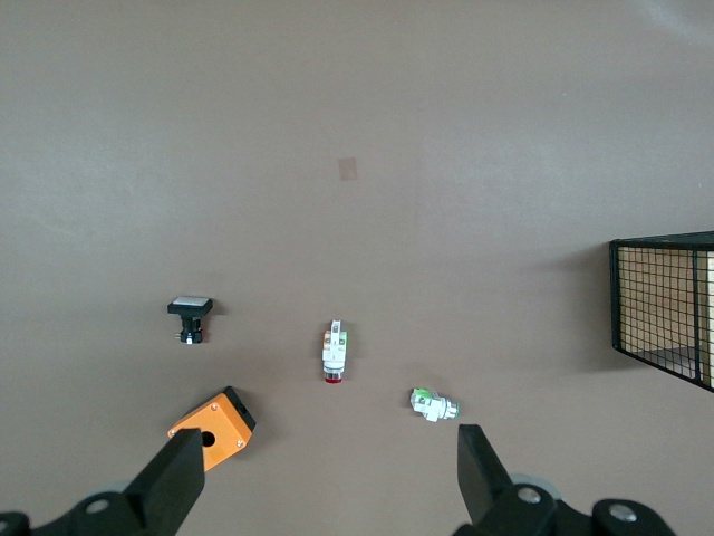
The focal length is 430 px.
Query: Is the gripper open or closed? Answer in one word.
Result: Open
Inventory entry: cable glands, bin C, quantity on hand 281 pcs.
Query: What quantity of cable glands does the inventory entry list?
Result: The entry lists 281 pcs of cable glands.
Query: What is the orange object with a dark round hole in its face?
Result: It looks like an orange box-shaped housing with a black base, with a hole in its face and small screws.
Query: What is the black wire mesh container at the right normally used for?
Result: It is normally used for holding or storing things.
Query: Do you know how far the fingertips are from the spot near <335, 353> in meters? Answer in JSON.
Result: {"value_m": 0.415}
